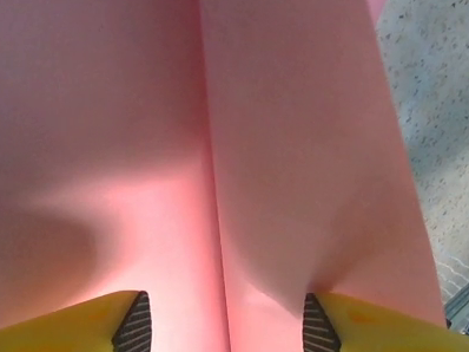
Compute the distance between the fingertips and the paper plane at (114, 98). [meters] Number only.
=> 0.048
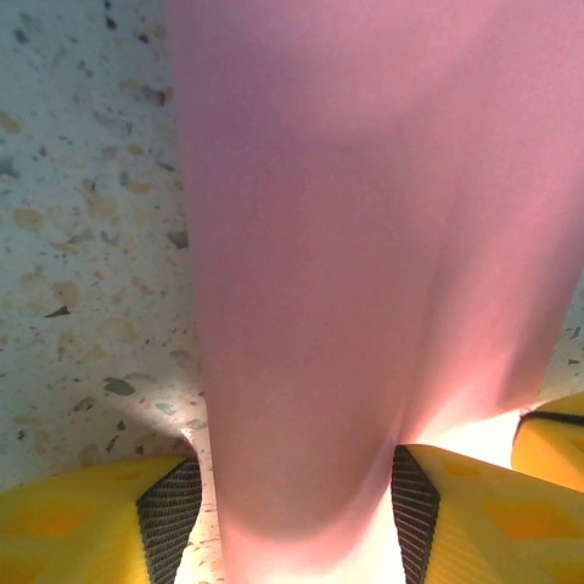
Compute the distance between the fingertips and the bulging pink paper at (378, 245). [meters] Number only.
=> 0.048
